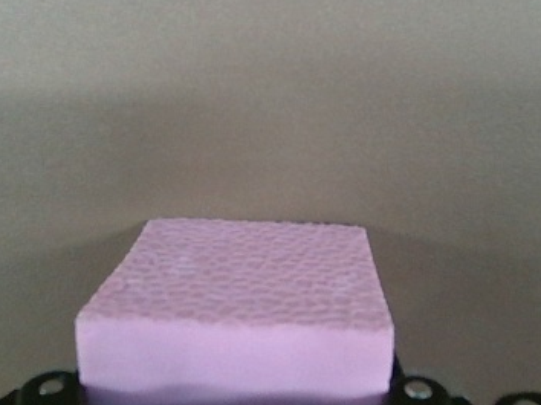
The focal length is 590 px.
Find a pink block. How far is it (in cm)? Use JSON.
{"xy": [239, 312], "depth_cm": 11.2}
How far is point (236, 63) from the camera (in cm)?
15.4
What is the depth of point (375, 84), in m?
0.157
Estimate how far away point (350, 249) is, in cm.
14.5
